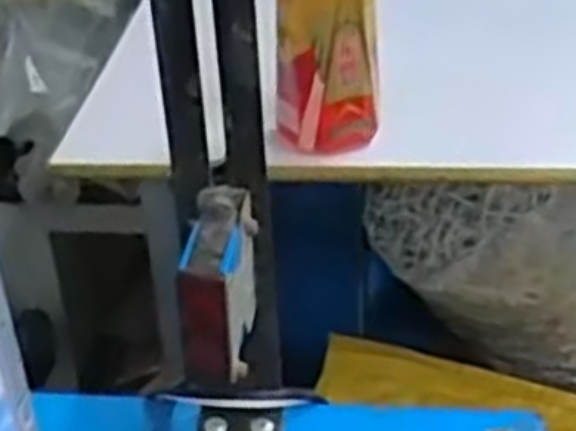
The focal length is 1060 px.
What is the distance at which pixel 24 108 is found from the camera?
1.231m

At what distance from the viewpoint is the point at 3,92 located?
1.215m

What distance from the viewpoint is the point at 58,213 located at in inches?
57.00

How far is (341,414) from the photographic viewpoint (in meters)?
0.488

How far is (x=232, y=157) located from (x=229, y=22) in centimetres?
5.4

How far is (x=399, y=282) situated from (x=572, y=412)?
31.6 cm

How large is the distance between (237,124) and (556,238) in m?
0.978

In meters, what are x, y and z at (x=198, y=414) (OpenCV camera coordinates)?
(-0.041, 0.092, 0.485)

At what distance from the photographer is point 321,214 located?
138.3 centimetres

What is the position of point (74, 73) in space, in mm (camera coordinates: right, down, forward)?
(-242, -160, 1222)

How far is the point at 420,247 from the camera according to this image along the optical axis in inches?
54.46

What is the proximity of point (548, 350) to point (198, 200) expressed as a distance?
116.5 cm

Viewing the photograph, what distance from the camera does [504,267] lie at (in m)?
1.313

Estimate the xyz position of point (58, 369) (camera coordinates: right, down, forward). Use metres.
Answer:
(-0.350, 0.234, 1.596)

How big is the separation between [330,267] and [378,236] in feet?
0.256

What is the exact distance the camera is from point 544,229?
4.317 ft

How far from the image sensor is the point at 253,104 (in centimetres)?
40.6
